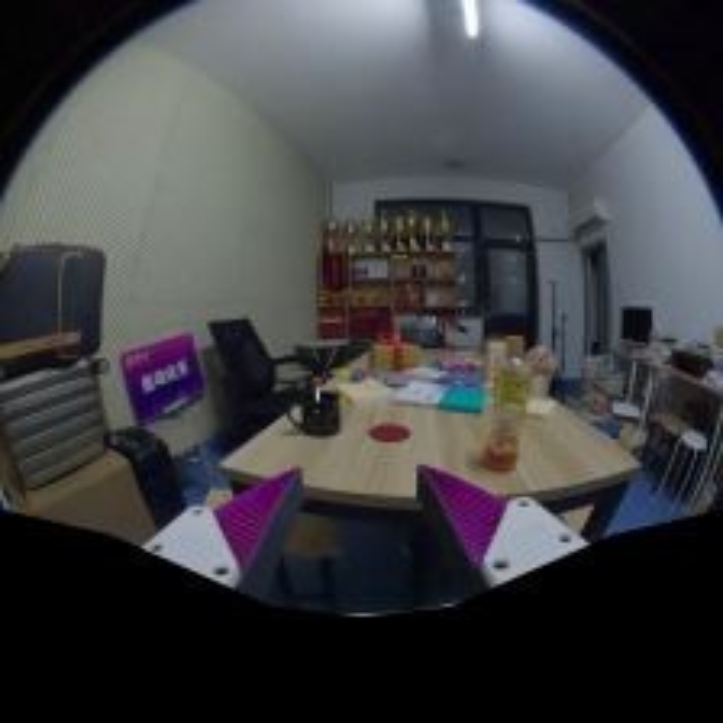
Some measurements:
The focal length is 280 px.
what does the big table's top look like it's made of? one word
Wood
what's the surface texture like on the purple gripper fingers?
They have a row of parallel ridges running across them.
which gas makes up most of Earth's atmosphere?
Nitrogen
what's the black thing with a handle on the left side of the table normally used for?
It's a mug, normally used for holding drinks.
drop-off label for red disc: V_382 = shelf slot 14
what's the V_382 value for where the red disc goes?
shelf slot 14
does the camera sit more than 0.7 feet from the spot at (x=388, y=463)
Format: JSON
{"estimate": true}
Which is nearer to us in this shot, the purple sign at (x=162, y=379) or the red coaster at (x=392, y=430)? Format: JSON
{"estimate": "red coaster"}
